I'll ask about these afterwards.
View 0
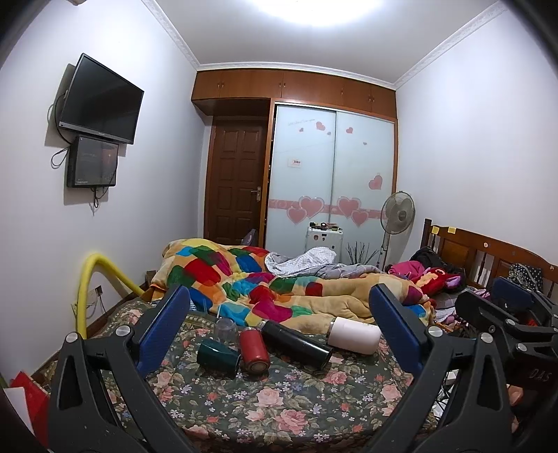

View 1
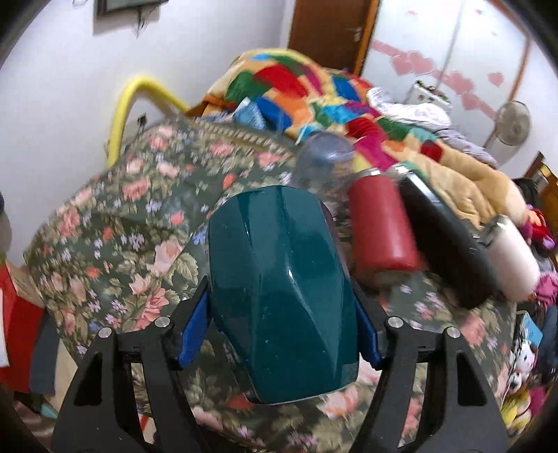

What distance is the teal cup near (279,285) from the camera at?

7.6 cm

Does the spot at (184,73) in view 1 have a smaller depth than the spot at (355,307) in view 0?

No

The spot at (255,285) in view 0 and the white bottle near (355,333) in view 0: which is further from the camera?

The spot at (255,285) in view 0

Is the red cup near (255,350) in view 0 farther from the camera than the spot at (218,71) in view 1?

No

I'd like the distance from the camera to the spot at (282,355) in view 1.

6.9 cm

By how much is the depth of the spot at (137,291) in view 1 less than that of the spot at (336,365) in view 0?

21.9 cm

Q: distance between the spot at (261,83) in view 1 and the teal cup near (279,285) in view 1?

63.1 cm

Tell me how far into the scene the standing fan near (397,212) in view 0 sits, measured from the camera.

183.0 cm

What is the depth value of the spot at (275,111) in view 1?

49.2 cm

